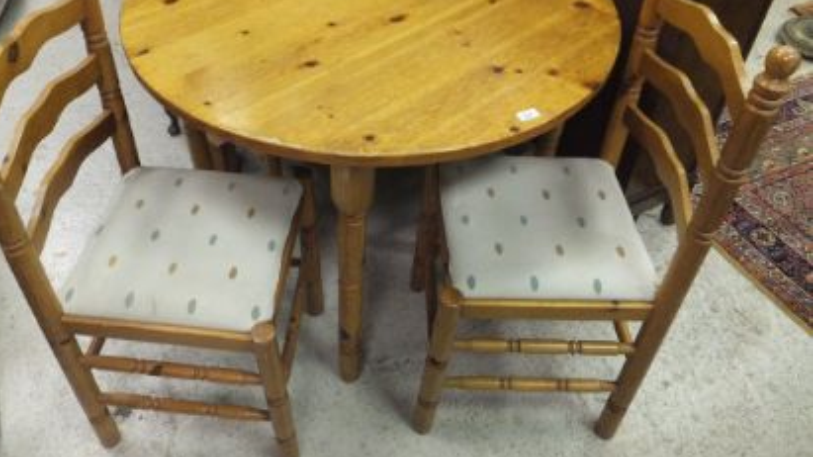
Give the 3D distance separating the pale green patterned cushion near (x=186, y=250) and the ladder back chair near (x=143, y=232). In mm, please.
97 millimeters
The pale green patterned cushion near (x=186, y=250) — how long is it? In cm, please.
43.9 centimeters
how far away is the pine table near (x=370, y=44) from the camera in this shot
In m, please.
1.632 meters
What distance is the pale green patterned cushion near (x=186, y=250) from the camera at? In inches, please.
62.8 inches
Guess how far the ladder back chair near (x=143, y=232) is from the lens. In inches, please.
64.1 inches
